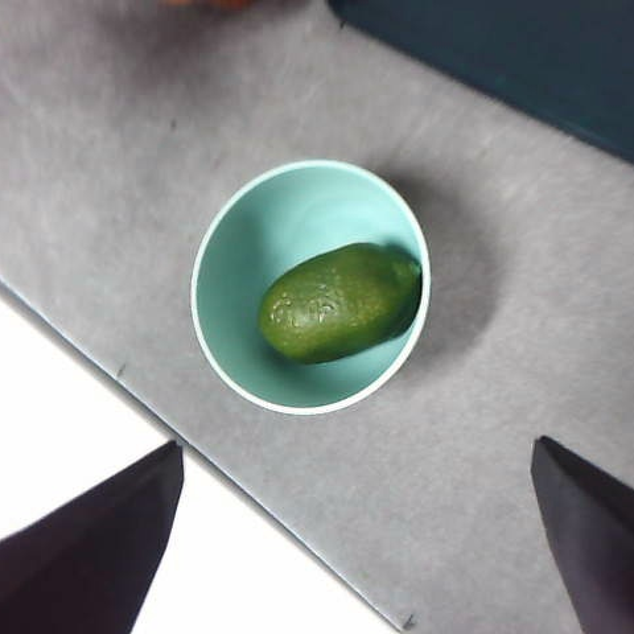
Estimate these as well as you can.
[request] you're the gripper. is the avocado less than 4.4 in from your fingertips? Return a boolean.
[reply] False
